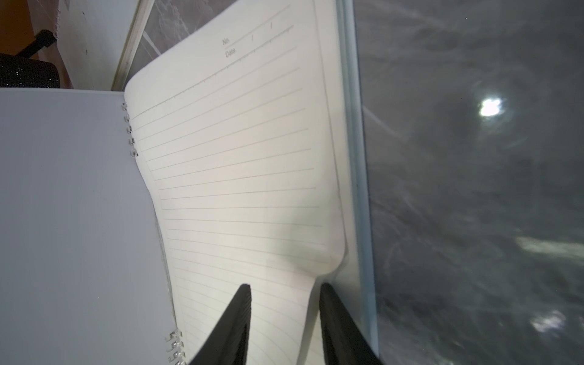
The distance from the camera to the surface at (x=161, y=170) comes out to 17 centimetres.
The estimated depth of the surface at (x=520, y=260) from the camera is 7 centimetres.
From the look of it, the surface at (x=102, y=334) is 17 centimetres from the camera.
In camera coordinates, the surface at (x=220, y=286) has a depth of 16 centimetres.
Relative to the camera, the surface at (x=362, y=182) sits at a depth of 9 centimetres.
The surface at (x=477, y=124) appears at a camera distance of 7 centimetres.
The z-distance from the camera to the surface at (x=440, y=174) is 8 centimetres.
